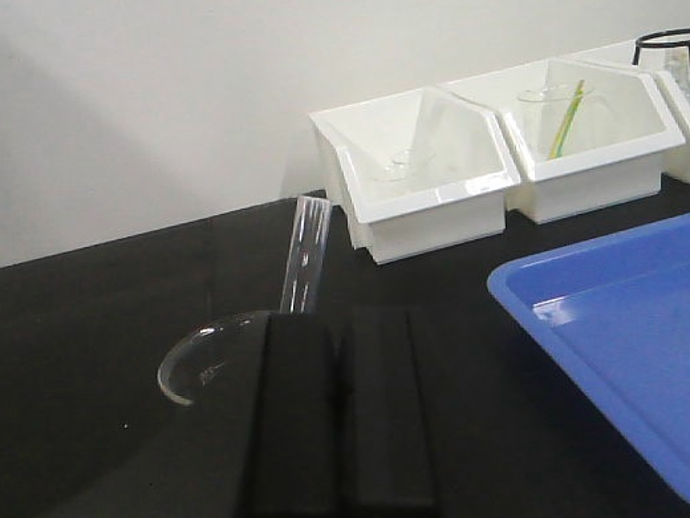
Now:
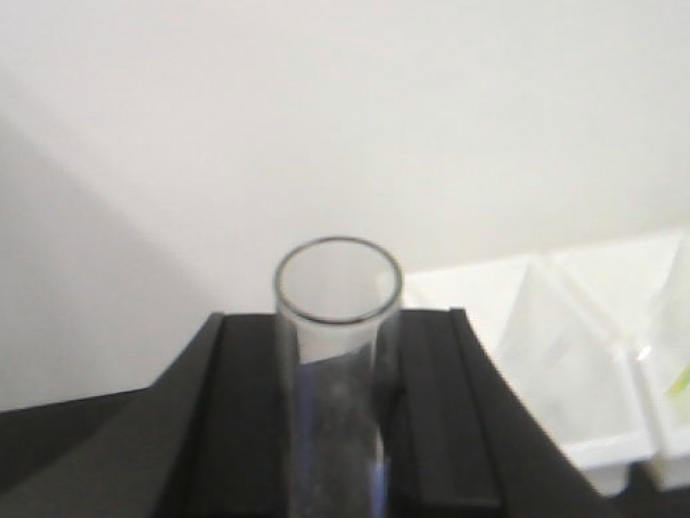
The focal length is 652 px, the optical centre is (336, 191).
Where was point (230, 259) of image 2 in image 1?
[163, 117]
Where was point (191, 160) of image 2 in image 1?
[118, 22]
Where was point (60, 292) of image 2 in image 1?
[8, 158]
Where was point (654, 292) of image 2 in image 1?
[534, 107]
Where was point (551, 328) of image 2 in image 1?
[443, 129]
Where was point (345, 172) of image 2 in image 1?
[259, 26]
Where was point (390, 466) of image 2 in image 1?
on the gripper
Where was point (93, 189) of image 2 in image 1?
[29, 55]
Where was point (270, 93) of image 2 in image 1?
out of view
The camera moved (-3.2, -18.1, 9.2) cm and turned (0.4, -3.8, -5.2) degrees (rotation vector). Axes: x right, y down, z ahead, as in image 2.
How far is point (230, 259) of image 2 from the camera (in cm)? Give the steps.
Match in image 1: (163, 117)
Lens distortion: small
Corrected for the turn = (163, 117) rotated by (-0.4, 3.8, 5.2) degrees = (216, 109)
Parallax in y = 109 - 259 = -150 px
Pixels from centre = 109 - 191 = -82 px
Depth = (focal length × move down - pixels from centre × move ahead) / parallax = (652 × (-18.1) - (-82) × 9.2) / (-150) = (-11801.2 - (-754.4)) / (-150) = -11046.8 / (-150) = 73.6 cm
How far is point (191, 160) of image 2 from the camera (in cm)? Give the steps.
Match in image 1: (118, 22)
Lens distortion: small
Corrected for the turn = (118, 22) rotated by (-0.4, 3.8, 5.2) degrees = (181, 13)
Parallax in y = 13 - 160 = -147 px
Pixels from centre = 13 - 191 = -178 px
Depth = (focal length × move down - pixels from centre × move ahead) / parallax = (652 × (-18.1) - (-178) × 9.2) / (-147) = (-11801.2 - (-1637.6)) / (-147) = -10163.6 / (-147) = 69.1 cm
